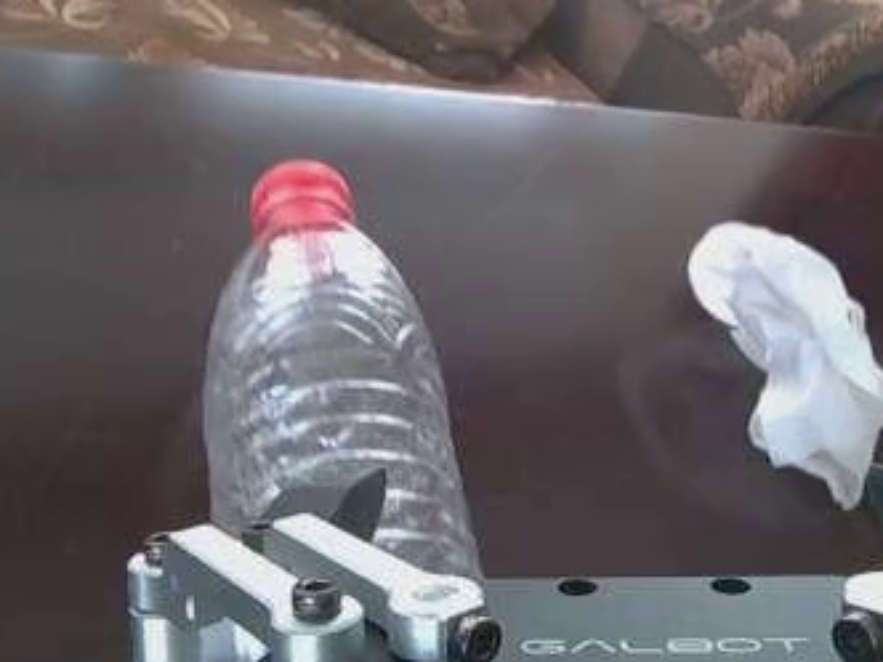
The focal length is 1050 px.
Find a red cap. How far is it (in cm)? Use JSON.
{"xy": [296, 195], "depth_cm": 32.4}
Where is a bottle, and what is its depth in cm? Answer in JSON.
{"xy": [325, 394], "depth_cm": 24.8}
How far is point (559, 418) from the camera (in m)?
0.362
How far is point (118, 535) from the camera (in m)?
0.266
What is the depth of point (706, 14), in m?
1.377
